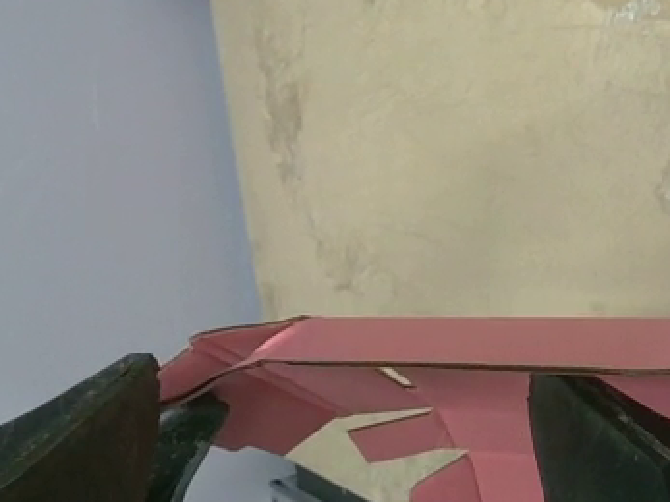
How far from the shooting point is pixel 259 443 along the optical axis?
20.5 cm

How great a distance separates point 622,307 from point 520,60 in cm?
11.6

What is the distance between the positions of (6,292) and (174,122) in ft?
0.726

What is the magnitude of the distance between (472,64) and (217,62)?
449 mm

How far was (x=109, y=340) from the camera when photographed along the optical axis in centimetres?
70.1

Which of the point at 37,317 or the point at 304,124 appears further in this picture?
the point at 37,317

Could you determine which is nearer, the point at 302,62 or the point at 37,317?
the point at 302,62

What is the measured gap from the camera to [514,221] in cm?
35.3

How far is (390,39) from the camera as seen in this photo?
43.1cm

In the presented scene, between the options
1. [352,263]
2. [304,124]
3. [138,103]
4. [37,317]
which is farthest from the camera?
[138,103]

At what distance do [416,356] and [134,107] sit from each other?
2.063ft

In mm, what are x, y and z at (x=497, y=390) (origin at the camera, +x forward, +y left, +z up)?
(192, -41, -36)

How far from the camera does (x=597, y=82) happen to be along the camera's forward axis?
29.3 centimetres

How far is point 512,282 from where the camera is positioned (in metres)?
0.360

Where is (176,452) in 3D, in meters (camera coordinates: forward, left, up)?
(0.179, 0.038, -0.048)

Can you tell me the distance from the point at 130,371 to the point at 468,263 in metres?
0.281

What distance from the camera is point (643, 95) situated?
27.3 cm

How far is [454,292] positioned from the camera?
16.11 inches

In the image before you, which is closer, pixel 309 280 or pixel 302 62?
pixel 302 62

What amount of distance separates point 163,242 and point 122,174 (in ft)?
0.240

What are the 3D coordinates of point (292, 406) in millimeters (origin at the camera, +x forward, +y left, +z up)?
(197, 11, -41)

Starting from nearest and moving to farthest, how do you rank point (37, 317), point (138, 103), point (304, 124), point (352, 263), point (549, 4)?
point (549, 4), point (352, 263), point (304, 124), point (37, 317), point (138, 103)

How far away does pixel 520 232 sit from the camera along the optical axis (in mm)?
350
